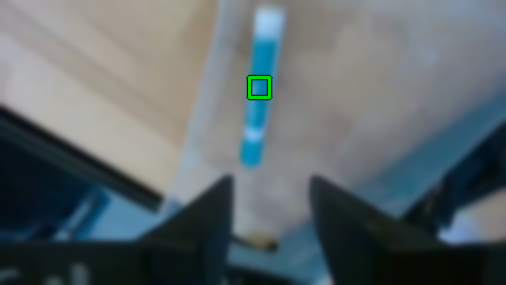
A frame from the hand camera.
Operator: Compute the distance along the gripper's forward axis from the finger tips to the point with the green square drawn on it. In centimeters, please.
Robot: 7.8
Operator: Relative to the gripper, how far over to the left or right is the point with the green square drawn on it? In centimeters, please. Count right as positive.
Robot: -0.5
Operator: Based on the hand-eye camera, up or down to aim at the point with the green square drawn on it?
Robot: up
